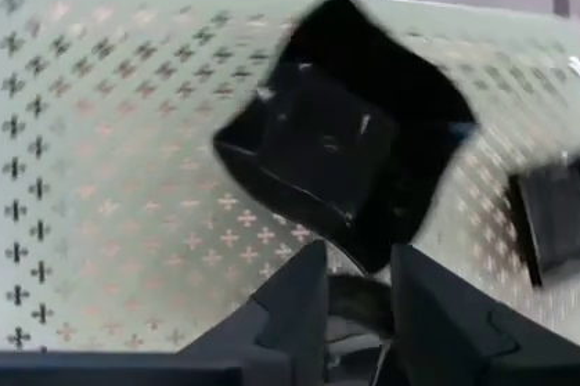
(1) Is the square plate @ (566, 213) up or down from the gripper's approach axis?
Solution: Shift down.
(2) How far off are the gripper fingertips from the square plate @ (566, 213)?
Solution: About 17.7 centimetres from the square plate @ (566, 213).
